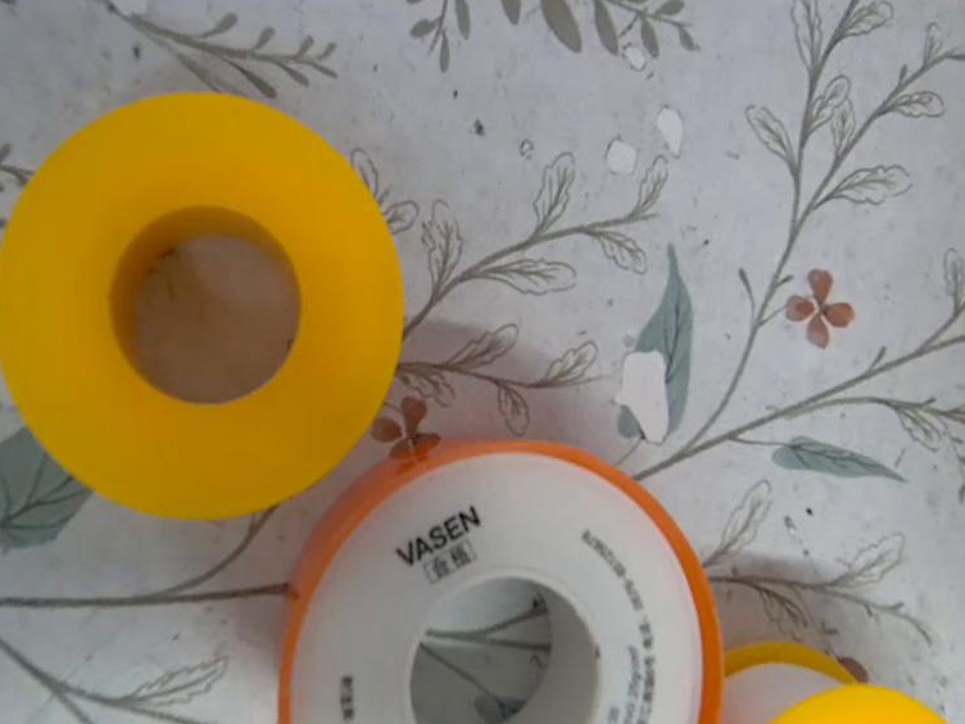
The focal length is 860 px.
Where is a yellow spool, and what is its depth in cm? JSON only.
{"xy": [186, 164], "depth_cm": 12.6}
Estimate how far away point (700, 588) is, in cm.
13.7
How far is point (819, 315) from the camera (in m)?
0.169
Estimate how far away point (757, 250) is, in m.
0.167
